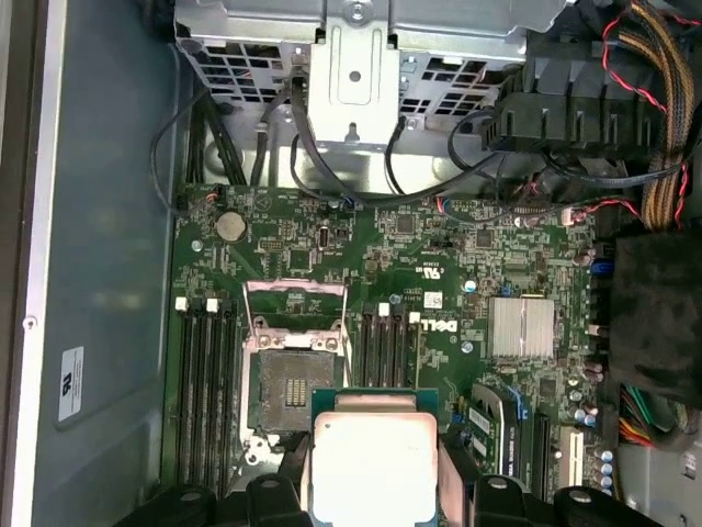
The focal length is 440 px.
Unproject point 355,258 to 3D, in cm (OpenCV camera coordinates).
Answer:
(0.4, -0.8, 31.1)

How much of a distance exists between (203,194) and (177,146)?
39 mm

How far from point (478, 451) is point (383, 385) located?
0.075 m

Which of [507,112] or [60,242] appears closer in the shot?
[60,242]

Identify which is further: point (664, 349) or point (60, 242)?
point (664, 349)

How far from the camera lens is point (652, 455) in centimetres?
28.8

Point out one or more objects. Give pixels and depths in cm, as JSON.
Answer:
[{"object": "board", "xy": [439, 253], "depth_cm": 31.4}, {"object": "socket", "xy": [294, 379], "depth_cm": 30.4}]

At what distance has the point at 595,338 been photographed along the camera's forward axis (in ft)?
1.032

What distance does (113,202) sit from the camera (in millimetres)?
217

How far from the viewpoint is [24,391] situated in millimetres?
152

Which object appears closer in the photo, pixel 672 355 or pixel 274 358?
pixel 672 355

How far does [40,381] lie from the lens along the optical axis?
153mm

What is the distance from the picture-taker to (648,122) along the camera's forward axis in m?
0.247

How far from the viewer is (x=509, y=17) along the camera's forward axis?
0.233 m

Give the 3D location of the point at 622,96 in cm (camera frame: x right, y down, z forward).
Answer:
(15.7, -10.0, 24.7)

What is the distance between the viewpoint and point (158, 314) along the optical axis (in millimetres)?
290

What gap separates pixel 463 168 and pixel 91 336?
0.814ft

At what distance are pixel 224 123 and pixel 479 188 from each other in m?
0.199
